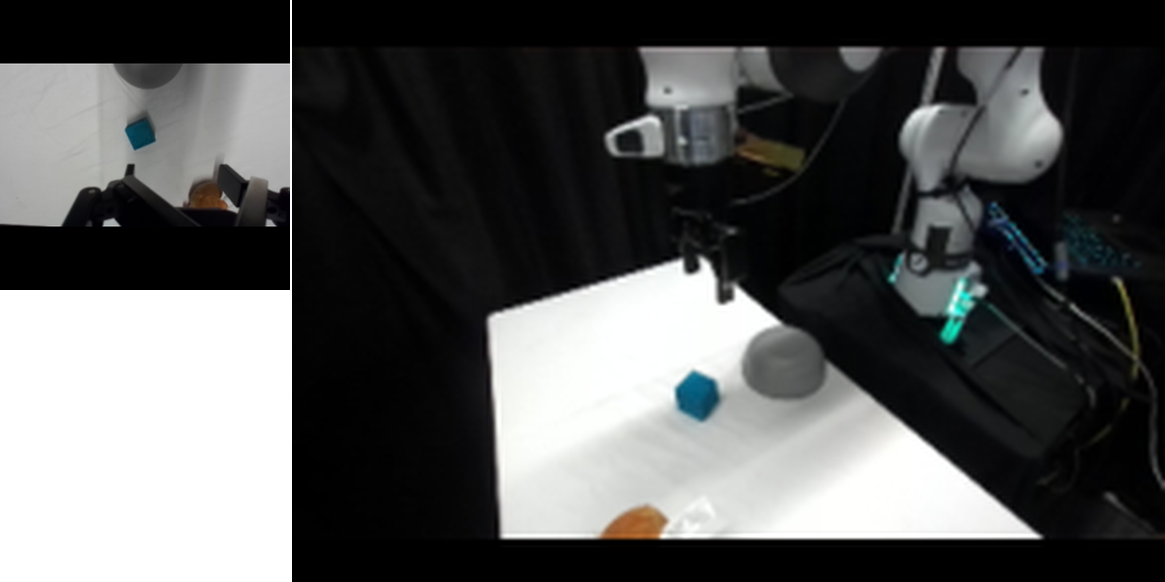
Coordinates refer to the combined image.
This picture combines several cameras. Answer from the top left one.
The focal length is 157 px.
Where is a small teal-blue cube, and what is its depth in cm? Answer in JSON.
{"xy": [140, 134], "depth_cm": 36.0}
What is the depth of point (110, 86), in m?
0.376
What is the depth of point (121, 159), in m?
0.427
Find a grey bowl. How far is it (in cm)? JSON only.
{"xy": [148, 73], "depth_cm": 36.2}
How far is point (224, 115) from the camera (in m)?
0.393
